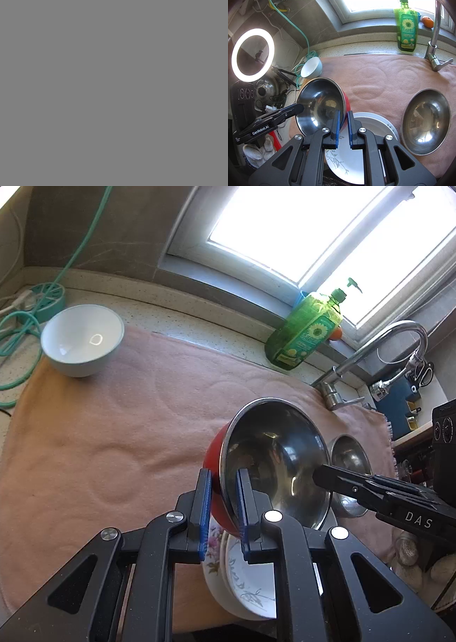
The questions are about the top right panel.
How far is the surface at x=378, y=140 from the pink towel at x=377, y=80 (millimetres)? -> Close to 223 millimetres.
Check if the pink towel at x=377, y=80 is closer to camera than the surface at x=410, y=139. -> Nope.
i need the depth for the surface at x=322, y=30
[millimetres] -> The camera is 415 millimetres from the surface at x=322, y=30.
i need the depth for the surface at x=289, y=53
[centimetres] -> Roughly 52.2 centimetres from the viewpoint.
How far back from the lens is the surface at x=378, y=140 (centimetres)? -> It's about 6.8 centimetres away.
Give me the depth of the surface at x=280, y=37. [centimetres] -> The surface at x=280, y=37 sits about 41.8 centimetres away.
